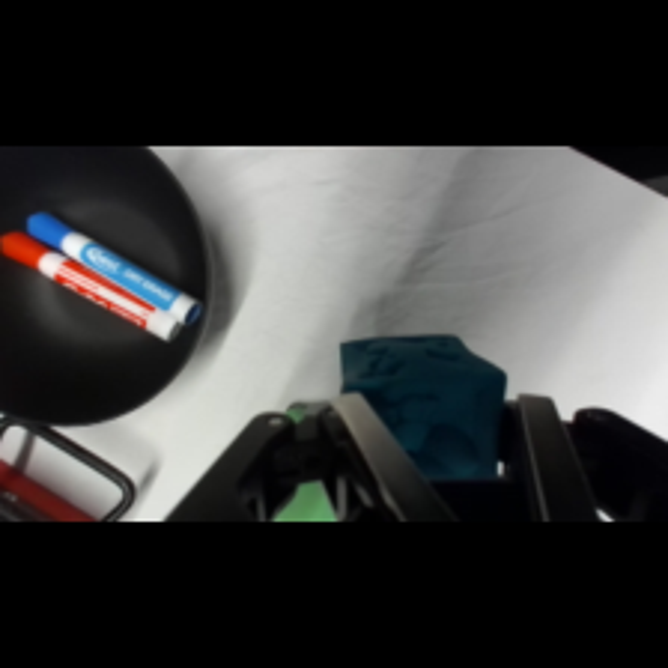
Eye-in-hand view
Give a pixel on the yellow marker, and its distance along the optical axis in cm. No yellow marker in view, so I can't say.
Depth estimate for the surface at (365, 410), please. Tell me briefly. Its depth is about 10.4 cm.
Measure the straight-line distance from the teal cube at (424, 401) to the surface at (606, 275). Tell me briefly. That's roughly 22.2 cm.
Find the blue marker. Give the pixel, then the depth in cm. (111, 272), 23.2 cm
